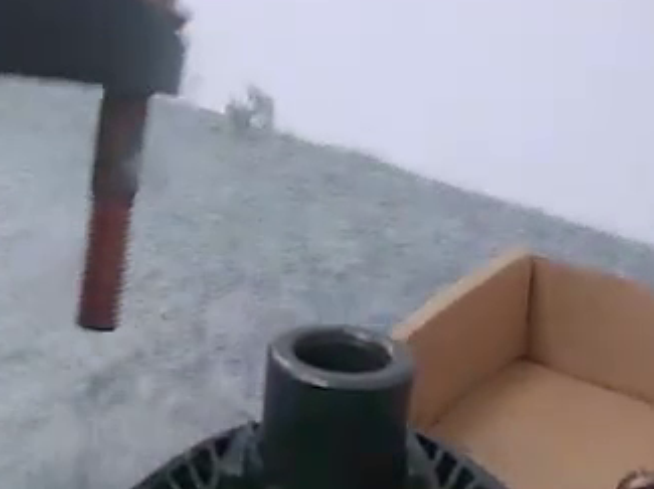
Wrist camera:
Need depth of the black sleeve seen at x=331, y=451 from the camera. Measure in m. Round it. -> About 0.11 m.
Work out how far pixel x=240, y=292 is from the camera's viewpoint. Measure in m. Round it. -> About 0.36 m.
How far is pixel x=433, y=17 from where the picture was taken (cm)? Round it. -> About 49 cm.
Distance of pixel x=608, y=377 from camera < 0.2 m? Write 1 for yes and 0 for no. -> 0
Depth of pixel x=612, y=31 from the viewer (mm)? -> About 443 mm.
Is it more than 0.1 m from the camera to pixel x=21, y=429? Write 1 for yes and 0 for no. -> 1
